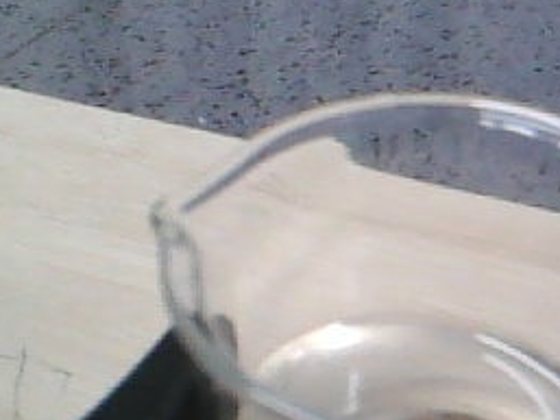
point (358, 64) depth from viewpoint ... 11.2 inches
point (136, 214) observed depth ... 8.0 inches
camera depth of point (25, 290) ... 7.4 inches
